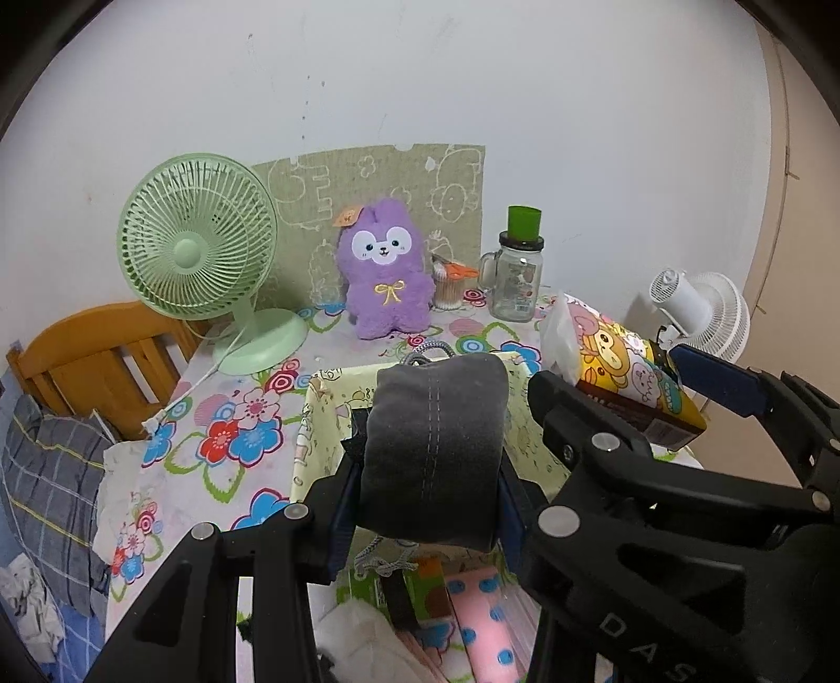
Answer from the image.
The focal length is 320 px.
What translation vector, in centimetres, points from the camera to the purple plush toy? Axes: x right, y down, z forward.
-6.2, -17.1, 45.5

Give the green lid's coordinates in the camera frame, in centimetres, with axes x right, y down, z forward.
14.9, -22.0, 42.6

